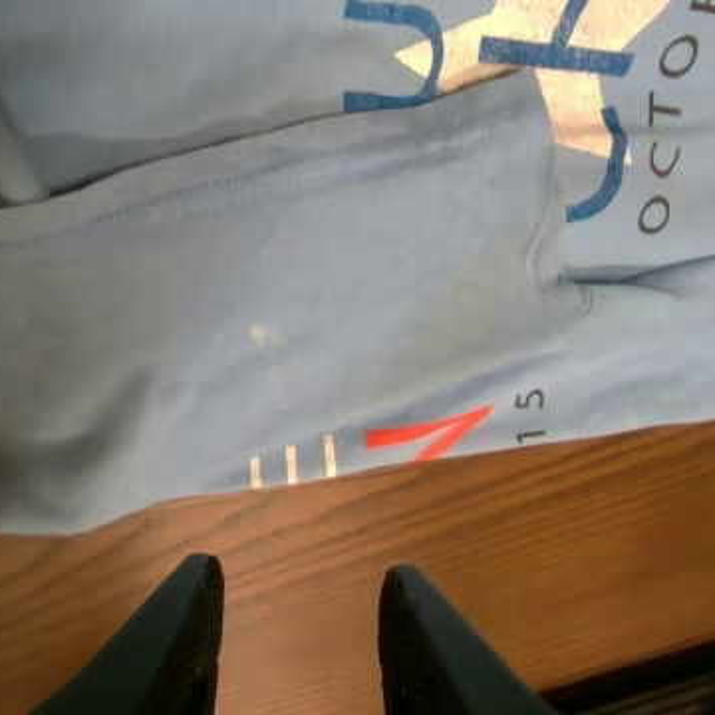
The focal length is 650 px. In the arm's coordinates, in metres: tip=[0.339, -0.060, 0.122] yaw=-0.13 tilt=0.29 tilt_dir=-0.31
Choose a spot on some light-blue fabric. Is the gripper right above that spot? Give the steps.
Light-blue fabric: pixel (108, 279)
Where the gripper would land: (188, 270)
Offset right in the image ≈ -0.025 m
Offset up in the image ≈ 0.000 m
Image right, in the arm's axes = (cos(yaw), sin(yaw)) = (cos(-0.13), sin(-0.13)) = (0.992, -0.130)
Image up, in the arm's axes = (-sin(yaw), cos(yaw)) = (0.130, 0.992)
Move = offset right * image right + offset up * image up = -0.025 * (0.992, -0.130) + 0.000 * (0.130, 0.992) = (-0.025, 0.003) m
Target = tip + move = (0.339, -0.060) + (-0.025, 0.003) = (0.314, -0.057) m
Distance to move = sqrt((-0.025)^2 + 0.003^2) = 0.025 m
Lined up (within 0.02 m)? 0.025 >= 0.02, so no
